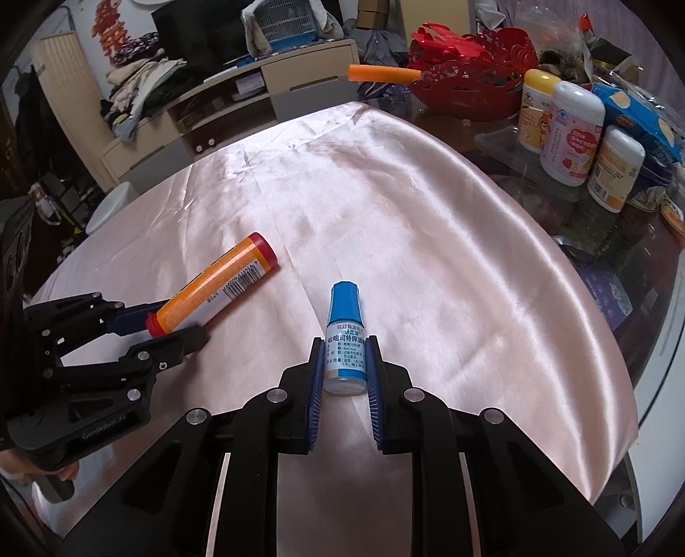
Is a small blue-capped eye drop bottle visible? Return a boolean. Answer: True
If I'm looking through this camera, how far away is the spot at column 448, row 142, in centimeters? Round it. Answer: 25 centimeters.
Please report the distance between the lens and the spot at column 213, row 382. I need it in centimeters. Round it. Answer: 14 centimeters.
